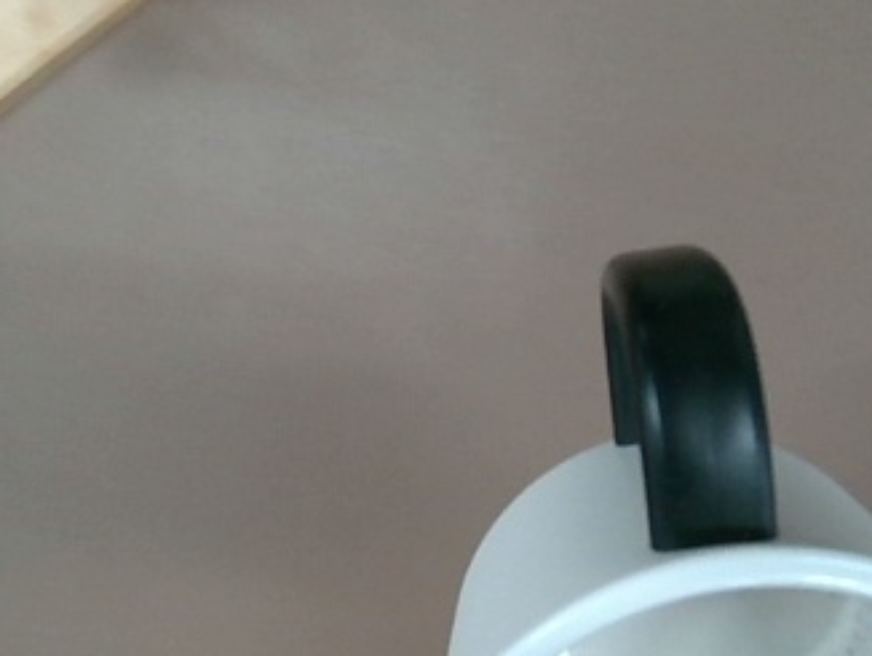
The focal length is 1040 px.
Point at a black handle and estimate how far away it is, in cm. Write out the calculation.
Pixel: (680, 346)
Edge pixels: (670, 250), (704, 546)
Size in pixels = √((704 - 670)² + (546 - 250)²) = 298 px
Real size ≈ 4.0 cm
Distance from the camera = focal length · real size / size in pixels = 1040 · 4.0 / 298 = 14.0 cm
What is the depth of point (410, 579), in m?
0.50
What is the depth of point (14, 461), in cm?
53.8
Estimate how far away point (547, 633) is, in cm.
12.3
